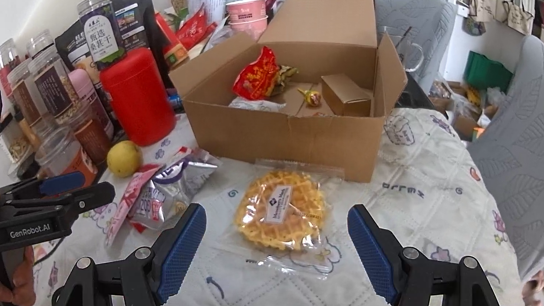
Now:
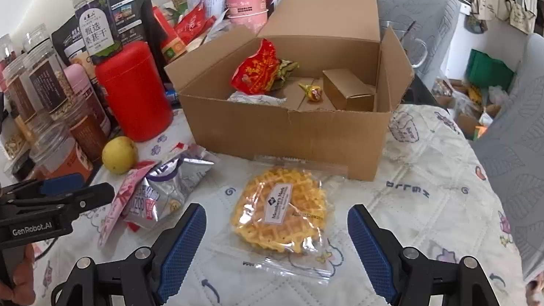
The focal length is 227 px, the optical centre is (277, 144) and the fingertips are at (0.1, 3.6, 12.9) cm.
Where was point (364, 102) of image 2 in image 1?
[361, 107]
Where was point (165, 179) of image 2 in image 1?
[170, 181]
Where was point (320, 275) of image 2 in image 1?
[319, 271]
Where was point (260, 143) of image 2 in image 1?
[261, 147]
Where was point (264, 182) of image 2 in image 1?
[265, 183]
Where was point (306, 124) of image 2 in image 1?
[305, 129]
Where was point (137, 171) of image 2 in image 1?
[142, 174]
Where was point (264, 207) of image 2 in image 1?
[265, 207]
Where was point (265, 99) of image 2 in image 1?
[266, 105]
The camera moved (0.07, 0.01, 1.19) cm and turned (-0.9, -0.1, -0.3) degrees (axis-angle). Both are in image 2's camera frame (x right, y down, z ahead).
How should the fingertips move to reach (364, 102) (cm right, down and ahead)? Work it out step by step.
Match in image 1: (361, 107)
Lens distortion: small
Corrected for the turn = (361, 107) rotated by (0.9, 0.1, 0.3) degrees = (362, 104)
Disparity in x = 362 - 364 = -2 px, too small to triangulate
Estimated depth: about 28.4 cm
Right of the camera: about 11.7 cm
Down from the camera: about -5.5 cm
Offset = (right, down, depth) - fingertips = (11.7, -5.5, 28.4) - (0.1, 3.6, 12.9) = (11.6, -9.1, 15.5) cm
Would the fingertips close on that exact spot? no
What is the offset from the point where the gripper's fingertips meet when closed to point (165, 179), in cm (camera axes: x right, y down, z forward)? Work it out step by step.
Match in image 1: (170, 181)
Lens distortion: too large to triangulate
Estimated depth: about 21.3 cm
Right of the camera: about -11.6 cm
Down from the camera: about 3.6 cm
Offset = (right, down, depth) - fingertips = (-11.6, 3.6, 21.3) - (0.1, 3.6, 12.9) = (-11.7, 0.0, 8.4) cm
Would the fingertips close on that exact spot? no
